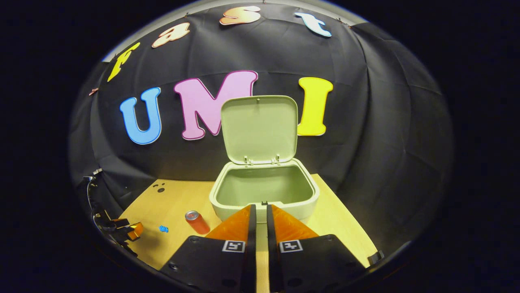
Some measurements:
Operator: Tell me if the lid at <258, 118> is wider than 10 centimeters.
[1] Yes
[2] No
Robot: [1] Yes
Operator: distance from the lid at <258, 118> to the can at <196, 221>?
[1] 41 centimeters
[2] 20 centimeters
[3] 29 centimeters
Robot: [1] 41 centimeters
